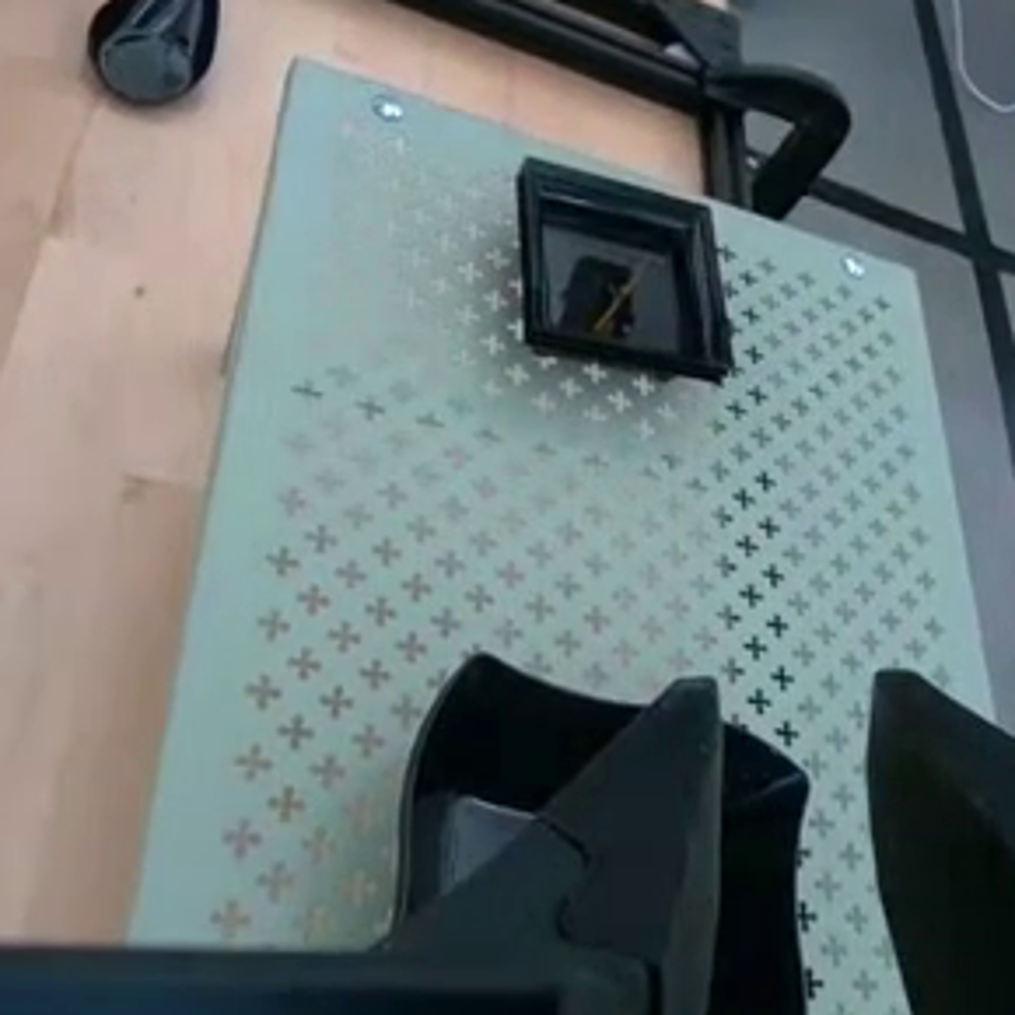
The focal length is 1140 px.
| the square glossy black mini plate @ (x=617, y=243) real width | 61 mm |
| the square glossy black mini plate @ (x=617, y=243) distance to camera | 345 mm |
